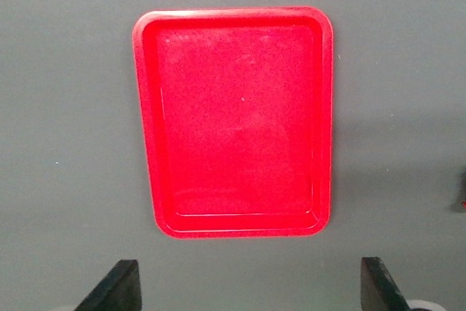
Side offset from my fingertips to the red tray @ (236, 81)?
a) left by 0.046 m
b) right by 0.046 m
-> a) left by 0.046 m
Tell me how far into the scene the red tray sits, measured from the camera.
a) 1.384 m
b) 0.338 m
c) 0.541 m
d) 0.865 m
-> c) 0.541 m
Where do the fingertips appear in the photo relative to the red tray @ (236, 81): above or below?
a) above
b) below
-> b) below
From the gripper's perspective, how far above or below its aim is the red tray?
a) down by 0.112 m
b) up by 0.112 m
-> b) up by 0.112 m
